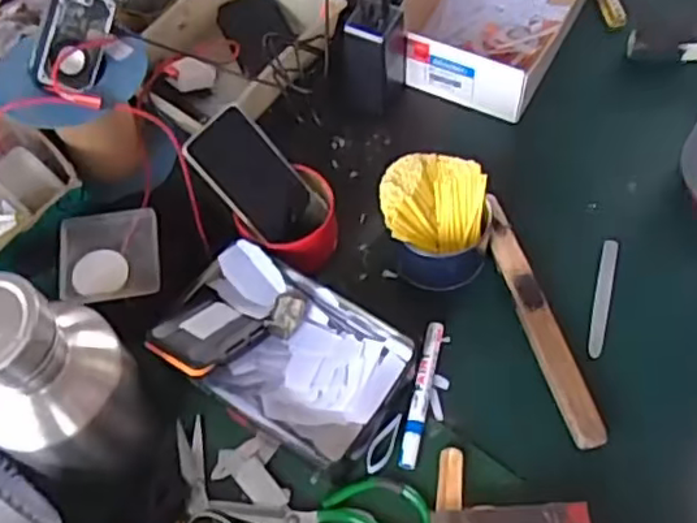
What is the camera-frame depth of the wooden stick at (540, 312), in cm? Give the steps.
Edge pixels: (486, 199), (600, 446)
Physical span parallel to the image plane: about 26.3 cm
Span in pixels = sqrt((600 - 486)^2 + (446 - 199)^2) = 272 px
Focal length: about 740 px
Distance = focal length * physical span / span in pixels = 740 * 26.3 / 272 = 71.6 cm
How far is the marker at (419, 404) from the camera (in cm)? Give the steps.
Edge pixels: (438, 322), (405, 469)
Physical span parallel to the image plane: about 14.0 cm
Span in pixels = sqrt((438 - 405)^2 + (469 - 322)^2) = 151 px
Distance = focal length * physical span / span in pixels = 740 * 14.0 / 151 = 68.6 cm
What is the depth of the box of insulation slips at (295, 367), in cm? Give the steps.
Edge pixels: (189, 293), (384, 417)
Physical span parallel to the image plane: about 21.1 cm
Span in pixels = sqrt((384 - 189)^2 + (417 - 293)^2) = 231 px
Distance = focal length * physical span / span in pixels = 740 * 21.1 / 231 = 67.6 cm
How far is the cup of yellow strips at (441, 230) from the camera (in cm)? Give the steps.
Edge pixels: (434, 152), (434, 291)
Physical span parallel to the image plane: about 13.6 cm
Span in pixels = 291 - 152 = 139 px
Distance = focal length * physical span / span in pixels = 740 * 13.6 / 139 = 72.4 cm
